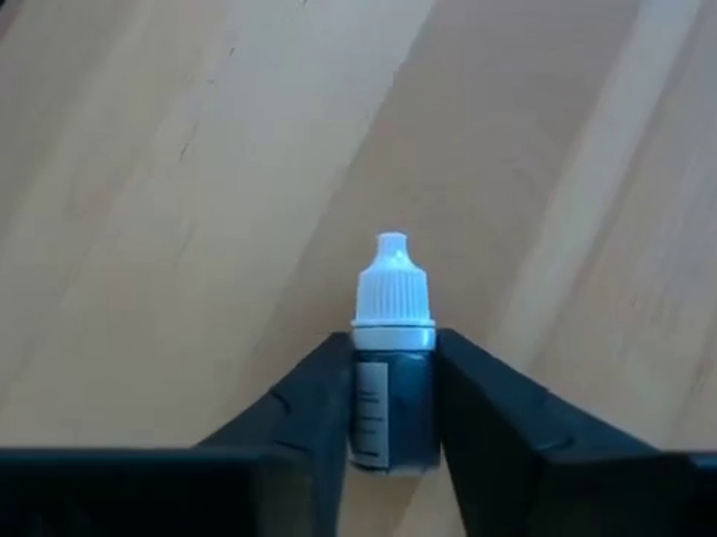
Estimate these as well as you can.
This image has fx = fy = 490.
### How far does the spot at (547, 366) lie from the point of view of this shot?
10.7 cm.

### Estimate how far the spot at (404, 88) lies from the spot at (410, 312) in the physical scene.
5.5 cm.

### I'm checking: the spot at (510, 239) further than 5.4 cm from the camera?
Yes.

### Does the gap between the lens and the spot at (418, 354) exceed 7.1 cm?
Yes.

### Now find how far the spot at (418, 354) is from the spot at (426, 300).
1.2 cm.

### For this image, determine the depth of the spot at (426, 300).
9.8 cm.

